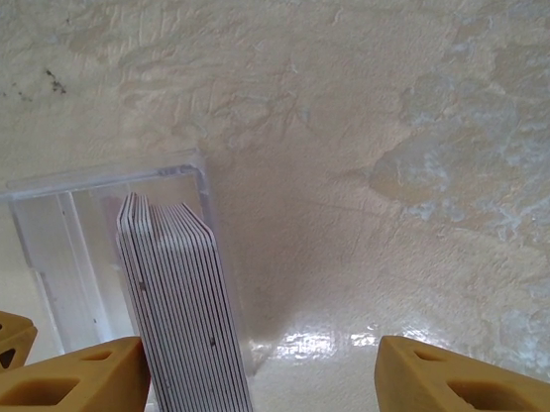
- How far would I have to move to get from point (206, 360) to point (98, 51) in a straight line (centimeters)?
- ~12.9 cm.
- Find the distance between point (98, 51) and the camera. Use centimeters.
- ~15.1 cm.
- Estimate the camera's range to point (530, 201). Use centimeters.
- ~13.9 cm.
- What distance is point (206, 360) from the camera at (centimeters)?
- ~8.2 cm.
